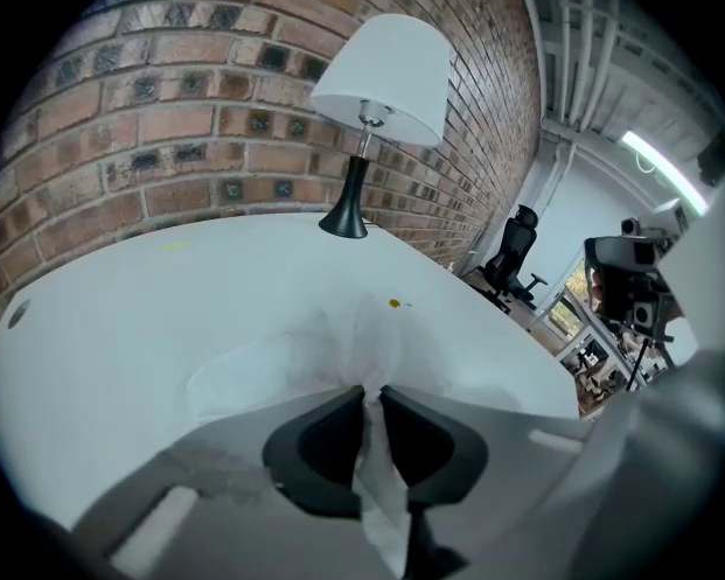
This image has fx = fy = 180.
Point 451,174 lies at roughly 646 millimeters from the camera.
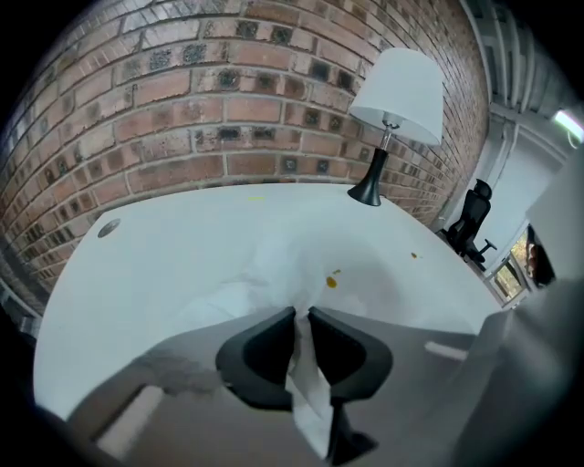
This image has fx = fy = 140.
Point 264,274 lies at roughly 137 millimeters from the camera.
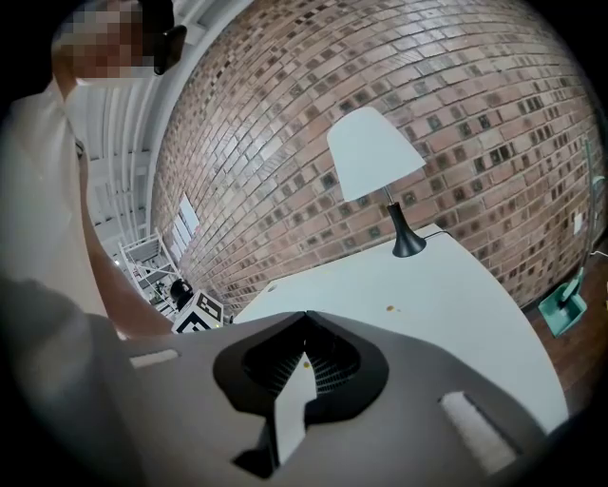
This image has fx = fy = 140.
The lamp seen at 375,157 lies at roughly 234 millimeters from the camera.
